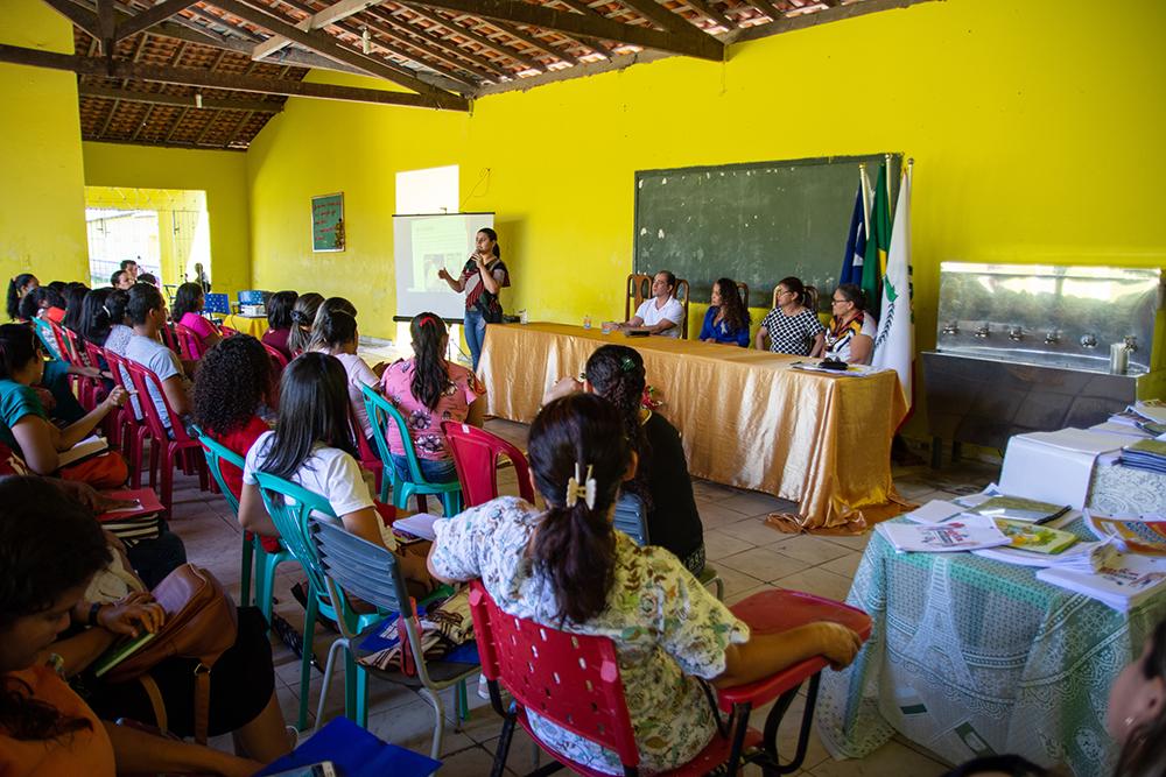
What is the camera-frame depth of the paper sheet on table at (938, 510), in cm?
215.8
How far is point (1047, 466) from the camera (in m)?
2.348
